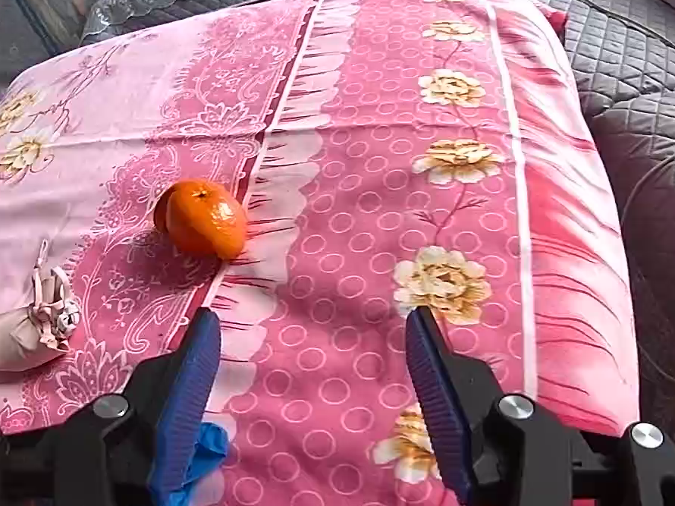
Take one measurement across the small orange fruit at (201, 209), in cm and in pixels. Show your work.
True size ≈ 4.8 cm
Endpoints: (195, 254), (206, 180)
Size in the image = √((206 - 195)² + (254 - 180)²) = 75 px
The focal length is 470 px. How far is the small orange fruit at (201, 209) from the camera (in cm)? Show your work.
Depth = focal length · true size / size in the image = 470 · 4.8 / 75 = 30.1 cm
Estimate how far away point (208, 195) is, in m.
0.289
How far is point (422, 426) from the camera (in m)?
0.184
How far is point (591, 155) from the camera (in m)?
0.320
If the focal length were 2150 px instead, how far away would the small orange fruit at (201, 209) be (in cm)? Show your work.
Depth = focal length · true size / size in the image = 2150 · 4.8 / 75 = 137.6 cm
